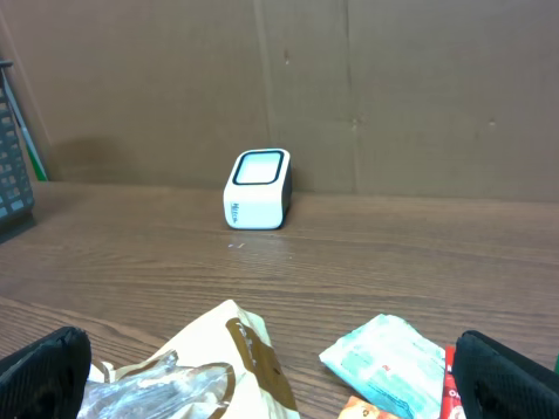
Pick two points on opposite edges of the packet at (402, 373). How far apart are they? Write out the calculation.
Real span ~ 8.0 cm
Opposite edges: (350, 334), (439, 400)
Apparent span = sqrt((439 - 350)**2 + (400 - 334)**2) = 111 px
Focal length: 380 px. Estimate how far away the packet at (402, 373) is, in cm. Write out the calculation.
Distance from the camera = focal length * real span / apparent span = 380 * 8.0 / 111 = 27.4 cm
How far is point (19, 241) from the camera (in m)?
0.640
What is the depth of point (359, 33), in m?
0.542
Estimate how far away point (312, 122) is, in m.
0.632
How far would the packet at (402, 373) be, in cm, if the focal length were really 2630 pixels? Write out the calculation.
Distance from the camera = focal length * real span / apparent span = 2630 * 8.0 / 111 = 189.5 cm
